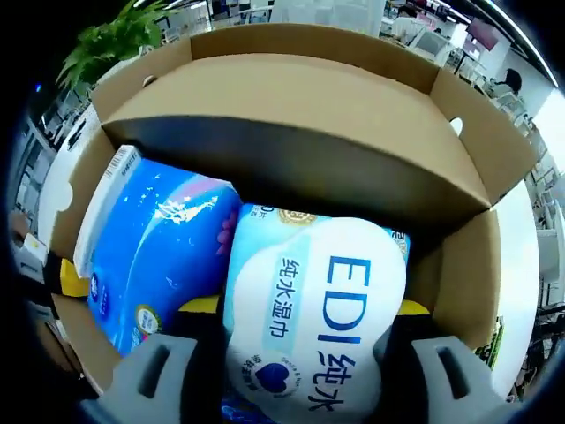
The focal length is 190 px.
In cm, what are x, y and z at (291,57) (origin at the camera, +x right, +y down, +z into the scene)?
(-0.3, -15.0, 13.0)

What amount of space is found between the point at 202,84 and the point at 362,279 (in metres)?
0.152

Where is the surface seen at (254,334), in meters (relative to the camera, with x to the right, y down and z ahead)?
(-0.018, 0.052, 0.068)

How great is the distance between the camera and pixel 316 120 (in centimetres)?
6.8

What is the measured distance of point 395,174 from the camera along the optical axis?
0.069m

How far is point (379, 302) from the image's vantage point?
69 millimetres

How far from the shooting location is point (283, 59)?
0.125 meters

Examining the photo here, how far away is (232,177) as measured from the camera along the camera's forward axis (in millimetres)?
108

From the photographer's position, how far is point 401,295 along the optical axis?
0.232 ft

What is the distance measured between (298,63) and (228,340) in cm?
19.8

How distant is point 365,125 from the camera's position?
0.070 metres

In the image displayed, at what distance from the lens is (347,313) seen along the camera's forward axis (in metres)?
0.068

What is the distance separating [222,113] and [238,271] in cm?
7.4

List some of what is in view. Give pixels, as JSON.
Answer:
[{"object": "green plant", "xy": [110, 40]}]

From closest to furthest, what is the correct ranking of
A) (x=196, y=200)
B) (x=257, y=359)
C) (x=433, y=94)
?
1. (x=257, y=359)
2. (x=196, y=200)
3. (x=433, y=94)

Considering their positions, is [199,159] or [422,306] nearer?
[422,306]

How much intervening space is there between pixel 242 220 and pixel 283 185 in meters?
0.029
